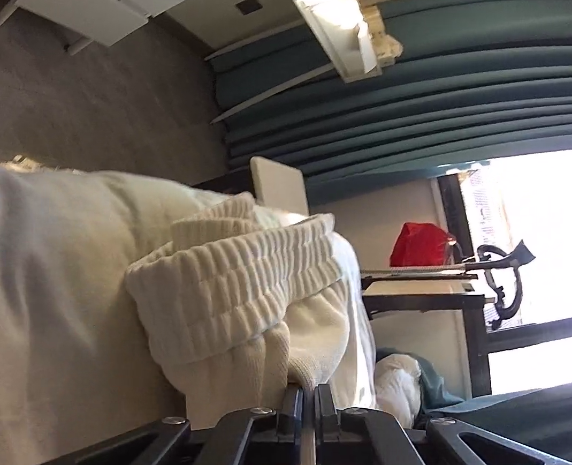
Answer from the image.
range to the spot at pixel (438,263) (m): 1.55
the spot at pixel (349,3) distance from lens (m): 1.16
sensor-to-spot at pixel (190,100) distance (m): 1.76
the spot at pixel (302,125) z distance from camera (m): 1.88
